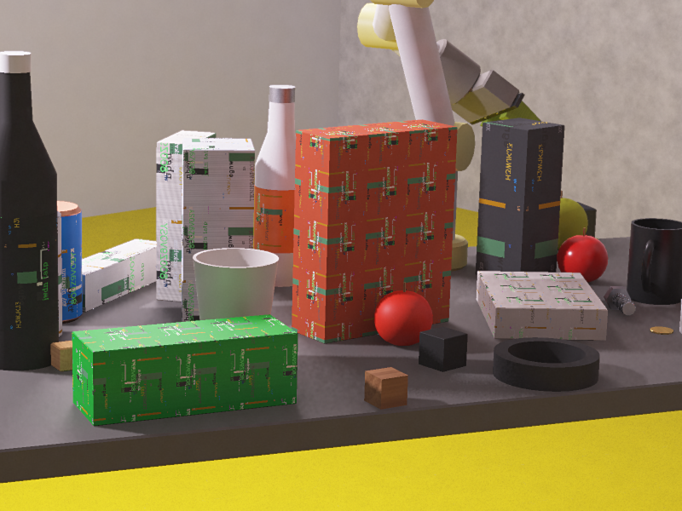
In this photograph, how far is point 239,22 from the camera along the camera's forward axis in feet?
18.401

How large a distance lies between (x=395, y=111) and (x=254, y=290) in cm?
423.4

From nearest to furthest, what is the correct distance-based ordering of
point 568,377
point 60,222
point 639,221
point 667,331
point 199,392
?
point 199,392, point 568,377, point 60,222, point 667,331, point 639,221

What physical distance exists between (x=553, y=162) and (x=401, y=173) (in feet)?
1.038

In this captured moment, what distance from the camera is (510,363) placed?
1.601 metres

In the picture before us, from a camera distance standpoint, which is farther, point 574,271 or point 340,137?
point 574,271

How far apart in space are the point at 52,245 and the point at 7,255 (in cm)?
4.6

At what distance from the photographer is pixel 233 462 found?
3.185 m

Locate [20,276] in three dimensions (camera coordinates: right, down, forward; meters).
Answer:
(-0.304, 0.020, 1.586)

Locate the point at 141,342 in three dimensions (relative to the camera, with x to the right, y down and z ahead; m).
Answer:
(-0.175, 0.077, 1.471)

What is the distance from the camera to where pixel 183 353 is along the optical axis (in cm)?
147.4

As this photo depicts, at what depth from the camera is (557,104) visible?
526.7 cm

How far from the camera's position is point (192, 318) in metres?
1.780

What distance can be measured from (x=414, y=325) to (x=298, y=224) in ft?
0.532

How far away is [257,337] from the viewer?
1500mm

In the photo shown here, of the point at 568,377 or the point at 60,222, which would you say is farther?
the point at 60,222

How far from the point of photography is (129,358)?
145.5cm
